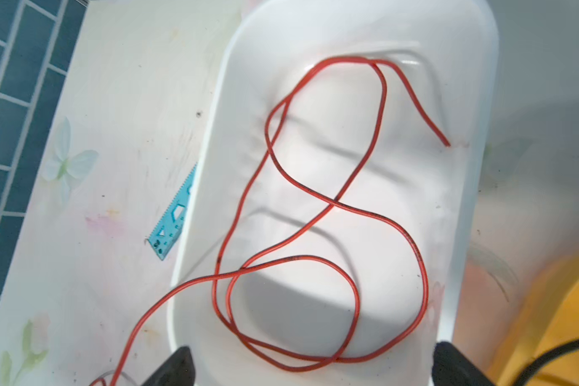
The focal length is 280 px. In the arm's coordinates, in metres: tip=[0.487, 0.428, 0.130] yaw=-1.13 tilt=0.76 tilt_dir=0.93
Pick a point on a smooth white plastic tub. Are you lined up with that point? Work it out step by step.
Smooth white plastic tub: pixel (485, 63)
Where the gripper would land, going straight down: (374, 305)
Error right in the picture ≈ 0.071 m
Error up in the picture ≈ 0.116 m
Picture right, in the arm's axes = (cos(yaw), sin(yaw)) = (cos(-1.13), sin(-1.13)) = (0.427, -0.904)
Picture up, in the arm's axes = (-sin(yaw), cos(yaw)) = (0.904, 0.427)
Move = error right × picture right + error up × picture up = 0.071 × (0.427, -0.904) + 0.116 × (0.904, 0.427) = (0.135, -0.015) m
New position = tip + move = (0.487, 0.428) + (0.135, -0.015) = (0.622, 0.413) m
Length of the move = √(0.135² + (-0.015)²) = 0.136 m
Lined up (within 0.02 m)? 0.136 ≥ 0.02, so no
